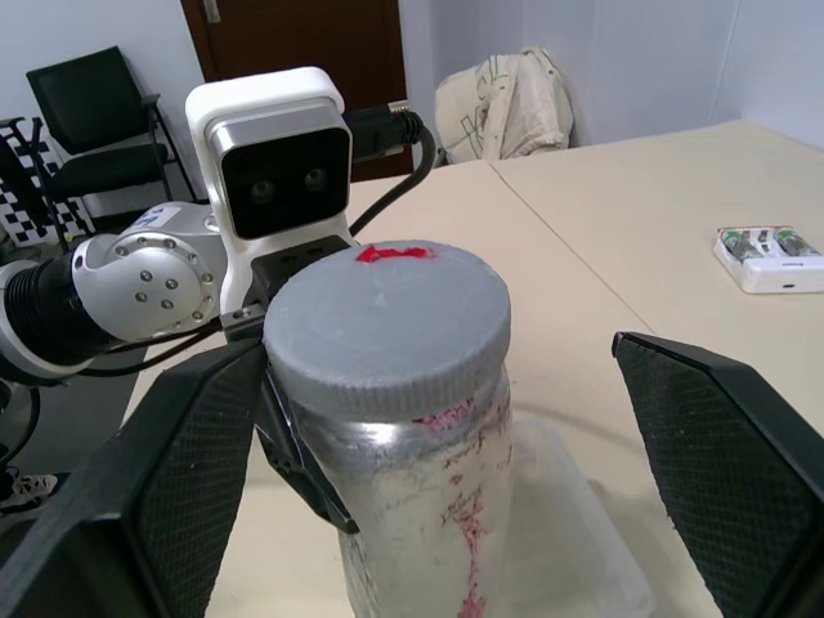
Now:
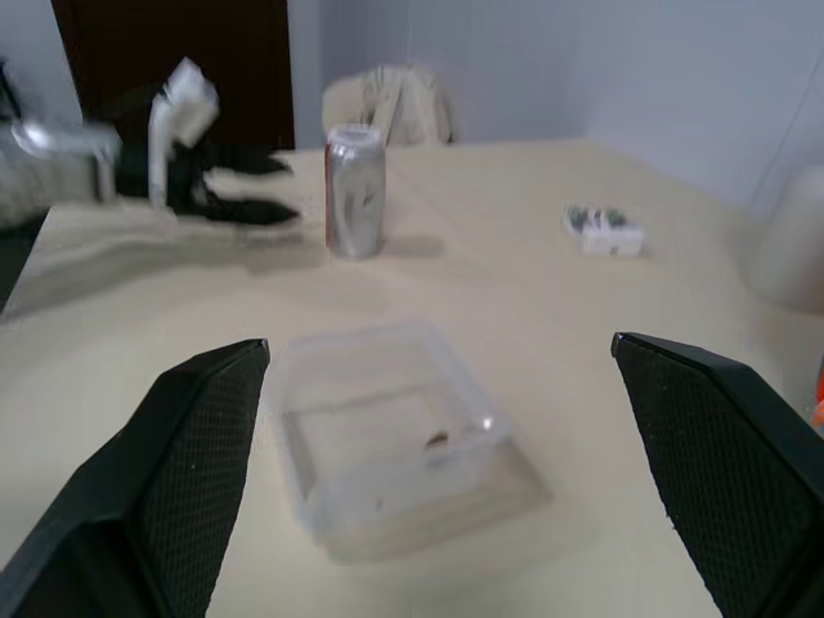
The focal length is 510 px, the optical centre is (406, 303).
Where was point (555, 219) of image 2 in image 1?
[704, 241]
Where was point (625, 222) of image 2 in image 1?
[802, 245]
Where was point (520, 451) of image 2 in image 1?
[669, 586]
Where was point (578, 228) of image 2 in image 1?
[737, 256]
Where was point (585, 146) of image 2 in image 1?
[740, 134]
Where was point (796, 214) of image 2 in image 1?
out of view
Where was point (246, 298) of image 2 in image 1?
hidden
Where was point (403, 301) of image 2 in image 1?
[522, 363]
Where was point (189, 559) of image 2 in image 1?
on the gripper
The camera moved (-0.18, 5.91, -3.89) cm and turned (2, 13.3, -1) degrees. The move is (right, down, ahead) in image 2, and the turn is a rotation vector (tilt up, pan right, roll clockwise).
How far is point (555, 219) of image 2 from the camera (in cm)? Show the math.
Same point in image 1: (704, 241)
Lens distortion: small
With the camera's turn undone = (704, 241) rotated by (-2, -13.3, 1) degrees = (562, 268)
Disparity in y = 268 - 219 = 49 px
Pixels from centre = 268 - 303 = -35 px
Depth = (focal length * move down - pixels from centre * move ahead) / disparity = (510 * 5.91 - (-35) * (-3.89)) / 49 = (3014.1 - 136.15) / 49 = 2877.95 / 49 = 58.7 cm
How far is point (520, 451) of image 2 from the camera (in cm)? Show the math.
Same point in image 1: (669, 586)
Lens distortion: small
With the camera's turn undone = (669, 586) rotated by (-2, -13.3, 1) degrees = (532, 588)
Disparity in y = 588 - 451 = 137 px
Pixels from centre = 588 - 303 = 285 px
Depth = (focal length * move down - pixels from centre * move ahead) / disparity = (510 * 5.91 - 285 * (-3.89)) / 137 = (3014.1 - (-1108.65)) / 137 = 4122.75 / 137 = 30.1 cm
